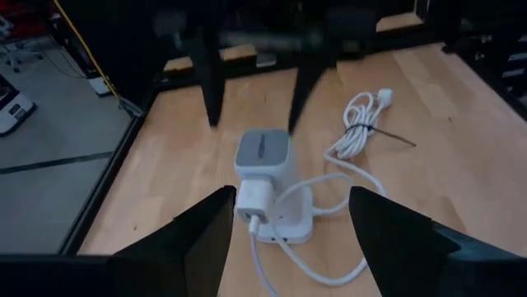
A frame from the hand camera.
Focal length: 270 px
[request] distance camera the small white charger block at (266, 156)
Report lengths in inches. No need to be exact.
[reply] 11 in.
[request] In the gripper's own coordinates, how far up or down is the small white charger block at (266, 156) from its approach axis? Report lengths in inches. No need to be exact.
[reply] Down: 2 in.
